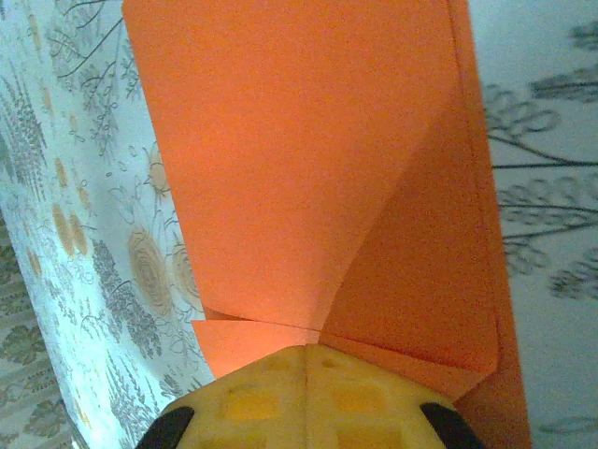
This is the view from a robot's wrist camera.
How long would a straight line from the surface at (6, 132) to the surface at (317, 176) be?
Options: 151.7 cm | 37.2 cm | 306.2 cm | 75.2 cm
37.2 cm
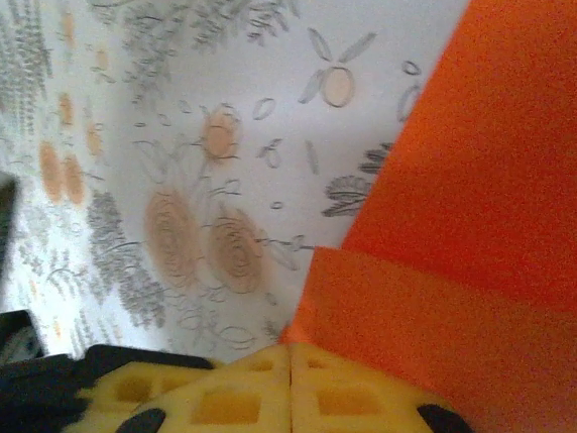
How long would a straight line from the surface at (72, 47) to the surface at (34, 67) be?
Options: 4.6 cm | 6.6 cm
6.6 cm
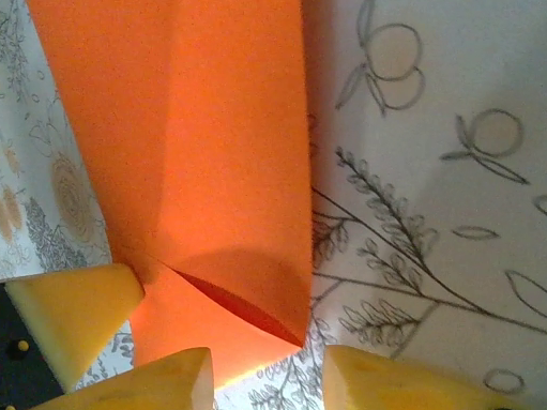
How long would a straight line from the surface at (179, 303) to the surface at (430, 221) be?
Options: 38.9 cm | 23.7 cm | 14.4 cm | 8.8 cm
8.8 cm
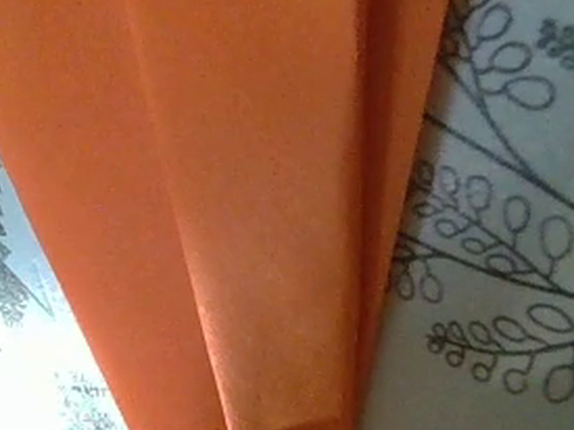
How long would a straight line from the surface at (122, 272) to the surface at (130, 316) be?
0.6 cm
